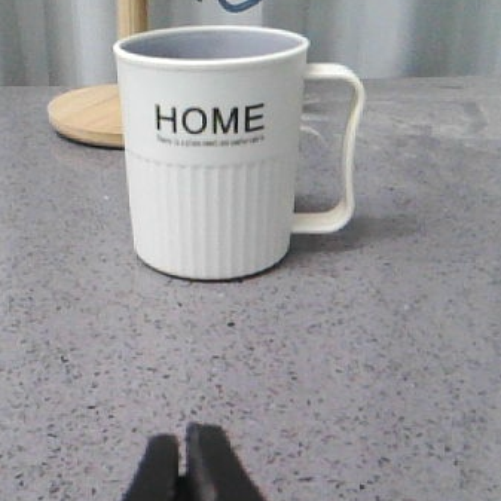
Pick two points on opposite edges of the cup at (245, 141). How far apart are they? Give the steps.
Actual span ≈ 11.7 cm
Edge pixels: (234, 28), (259, 270)
Span in pixels = √((259 - 234)² + (270 - 28)²) = 243 px
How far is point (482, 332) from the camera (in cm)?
29.5
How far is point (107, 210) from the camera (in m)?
0.411
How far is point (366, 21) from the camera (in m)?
0.686
